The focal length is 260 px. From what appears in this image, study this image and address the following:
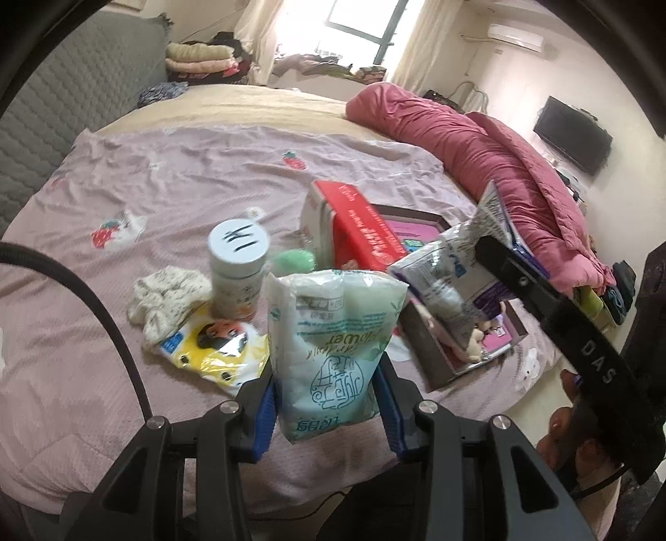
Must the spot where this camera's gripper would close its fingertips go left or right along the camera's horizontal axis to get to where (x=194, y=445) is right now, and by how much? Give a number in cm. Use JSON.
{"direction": "left", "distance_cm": 4.3}

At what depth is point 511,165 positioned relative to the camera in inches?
25.04

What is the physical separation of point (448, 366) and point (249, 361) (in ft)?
0.66

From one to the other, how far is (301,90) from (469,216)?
2.69 meters

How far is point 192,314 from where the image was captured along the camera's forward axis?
0.20 metres

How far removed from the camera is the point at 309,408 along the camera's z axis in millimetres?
94

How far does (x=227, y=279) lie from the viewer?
0.19 m

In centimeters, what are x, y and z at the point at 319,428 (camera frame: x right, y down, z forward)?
(-0.5, 5.9, 9.9)

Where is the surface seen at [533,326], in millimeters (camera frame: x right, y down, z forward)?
(416, 73, 398)

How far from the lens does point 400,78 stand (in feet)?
7.04

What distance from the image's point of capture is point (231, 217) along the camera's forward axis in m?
0.34

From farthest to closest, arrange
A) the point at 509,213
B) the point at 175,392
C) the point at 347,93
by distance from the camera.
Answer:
the point at 347,93, the point at 509,213, the point at 175,392

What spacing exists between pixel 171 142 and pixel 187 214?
318 millimetres

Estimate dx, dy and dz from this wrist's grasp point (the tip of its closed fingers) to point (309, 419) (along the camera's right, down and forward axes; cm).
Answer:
(-0.8, 1.8, -3.5)

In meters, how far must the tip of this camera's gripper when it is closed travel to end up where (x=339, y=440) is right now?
0.13

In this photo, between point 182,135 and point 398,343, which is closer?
point 398,343

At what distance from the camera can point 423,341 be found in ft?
0.91

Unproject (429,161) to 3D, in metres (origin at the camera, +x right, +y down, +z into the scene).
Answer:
(0.350, -0.453, 0.767)

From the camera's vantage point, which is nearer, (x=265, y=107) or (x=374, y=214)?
(x=374, y=214)

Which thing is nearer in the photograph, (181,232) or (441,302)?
(441,302)

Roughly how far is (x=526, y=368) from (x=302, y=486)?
406 millimetres

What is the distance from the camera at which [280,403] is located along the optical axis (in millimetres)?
96

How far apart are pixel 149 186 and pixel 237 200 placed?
0.597 feet

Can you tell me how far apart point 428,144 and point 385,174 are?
49.2 centimetres

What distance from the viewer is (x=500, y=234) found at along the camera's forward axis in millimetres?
123

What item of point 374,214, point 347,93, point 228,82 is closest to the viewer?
point 374,214

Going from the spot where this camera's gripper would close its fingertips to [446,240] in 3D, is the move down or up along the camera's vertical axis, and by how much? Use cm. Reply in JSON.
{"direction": "up", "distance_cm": 6.5}
